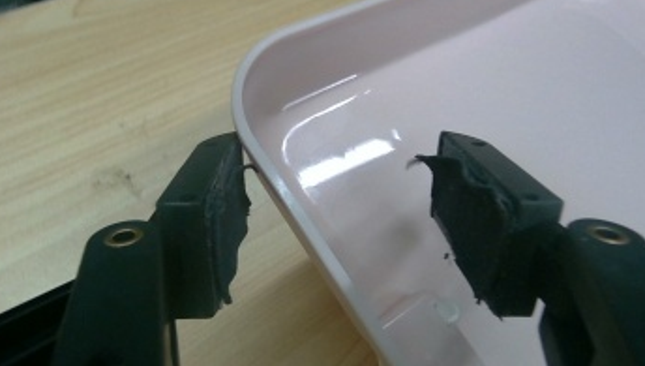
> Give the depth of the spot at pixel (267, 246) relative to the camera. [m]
About 0.202 meters
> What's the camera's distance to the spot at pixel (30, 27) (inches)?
About 8.9 inches
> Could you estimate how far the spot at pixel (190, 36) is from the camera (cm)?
About 24.5 centimeters
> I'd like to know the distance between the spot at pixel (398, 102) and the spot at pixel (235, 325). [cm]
About 12.2 centimeters
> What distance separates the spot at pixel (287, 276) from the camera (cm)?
About 19.8 centimeters
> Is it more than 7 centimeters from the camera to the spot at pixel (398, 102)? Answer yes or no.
Yes
